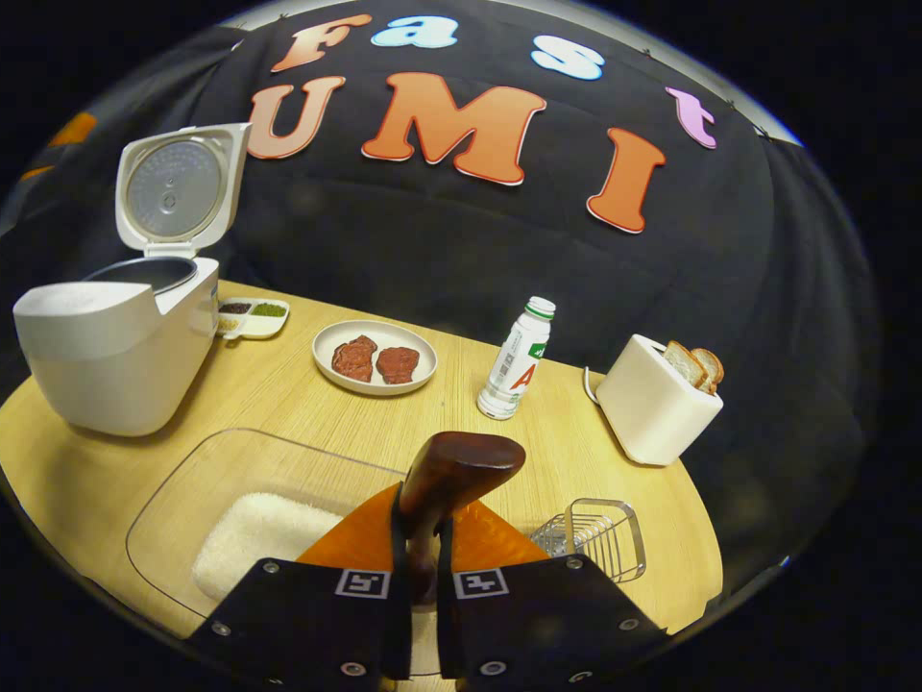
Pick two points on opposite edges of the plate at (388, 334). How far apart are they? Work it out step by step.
Actual size: about 20.8 cm
Edges: (312, 349), (436, 366)
Size in the image = sqrt((436 - 312)^2 + (366 - 349)^2) = 125 px
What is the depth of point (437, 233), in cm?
63.8
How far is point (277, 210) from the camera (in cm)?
65.3
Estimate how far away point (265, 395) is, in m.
0.386
